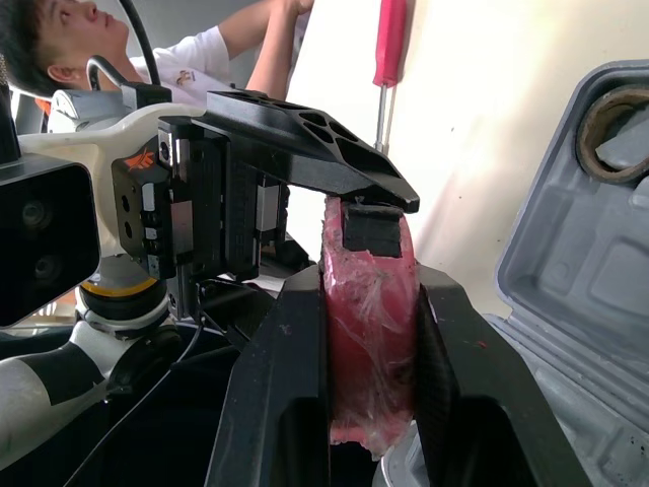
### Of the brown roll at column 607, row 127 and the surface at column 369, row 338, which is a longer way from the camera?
The brown roll at column 607, row 127

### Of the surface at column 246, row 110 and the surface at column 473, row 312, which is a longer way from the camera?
The surface at column 246, row 110

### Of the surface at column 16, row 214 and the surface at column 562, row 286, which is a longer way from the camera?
The surface at column 562, row 286

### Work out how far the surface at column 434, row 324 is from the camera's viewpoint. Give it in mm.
Around 67 millimeters

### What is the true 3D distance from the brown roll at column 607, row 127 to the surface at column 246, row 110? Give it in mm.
Around 167 millimeters

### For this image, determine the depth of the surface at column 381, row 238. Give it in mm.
Around 77 millimeters

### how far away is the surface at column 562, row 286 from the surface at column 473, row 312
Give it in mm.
Around 148 millimeters

